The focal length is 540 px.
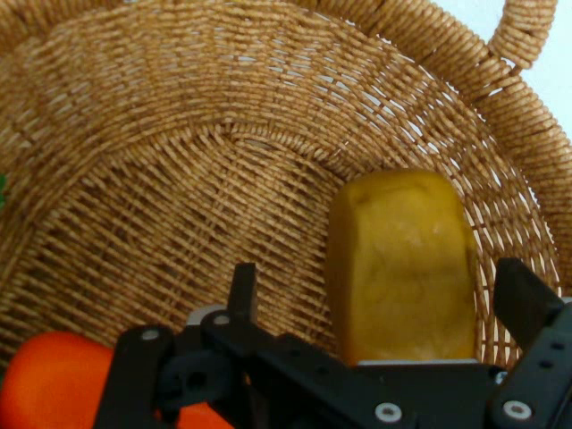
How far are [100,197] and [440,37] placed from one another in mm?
151

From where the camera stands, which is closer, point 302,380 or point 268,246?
point 302,380

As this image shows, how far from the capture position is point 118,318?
22.5 cm

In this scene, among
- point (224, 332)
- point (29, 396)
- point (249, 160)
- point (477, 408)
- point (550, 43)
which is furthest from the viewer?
point (550, 43)

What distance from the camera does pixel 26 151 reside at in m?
0.216

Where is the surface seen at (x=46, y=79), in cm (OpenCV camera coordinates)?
(-9.0, -5.0, 20.5)

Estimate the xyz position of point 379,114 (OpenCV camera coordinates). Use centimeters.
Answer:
(4.1, -4.4, 23.8)

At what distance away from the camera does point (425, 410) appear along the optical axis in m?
0.104

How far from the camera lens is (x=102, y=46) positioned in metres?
0.208

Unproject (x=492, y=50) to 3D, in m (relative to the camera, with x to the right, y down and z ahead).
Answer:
(0.072, -0.057, 0.192)

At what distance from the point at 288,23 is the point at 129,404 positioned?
161mm

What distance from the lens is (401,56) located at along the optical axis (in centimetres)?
21.3

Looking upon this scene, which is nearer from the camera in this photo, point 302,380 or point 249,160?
point 302,380

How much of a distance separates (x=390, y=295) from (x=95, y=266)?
121mm

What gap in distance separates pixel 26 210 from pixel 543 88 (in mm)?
261

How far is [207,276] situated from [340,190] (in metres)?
0.068

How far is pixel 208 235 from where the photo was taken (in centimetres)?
23.7

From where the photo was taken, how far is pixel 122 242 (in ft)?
0.748

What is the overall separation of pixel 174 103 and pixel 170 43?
2.7 cm

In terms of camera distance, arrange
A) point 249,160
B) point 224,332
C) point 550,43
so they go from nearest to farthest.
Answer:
point 224,332
point 249,160
point 550,43

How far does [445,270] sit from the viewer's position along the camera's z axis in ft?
0.653

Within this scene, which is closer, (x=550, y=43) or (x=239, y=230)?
(x=239, y=230)

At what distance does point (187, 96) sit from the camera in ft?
0.773
